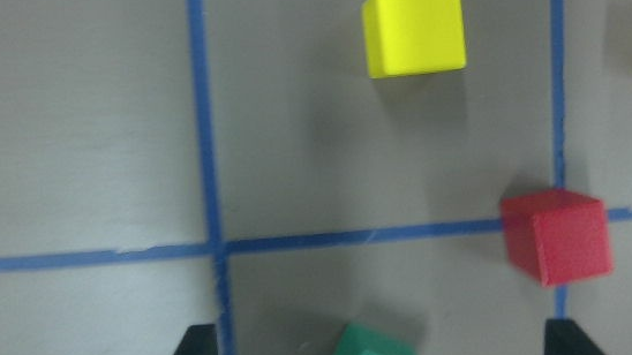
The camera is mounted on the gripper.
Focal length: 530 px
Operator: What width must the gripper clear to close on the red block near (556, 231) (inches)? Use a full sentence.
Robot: The real-world width of the red block near (556, 231) is close to 2.7in.
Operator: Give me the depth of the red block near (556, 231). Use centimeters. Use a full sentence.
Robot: In camera coordinates, the red block near (556, 231) has a depth of 35.9cm.
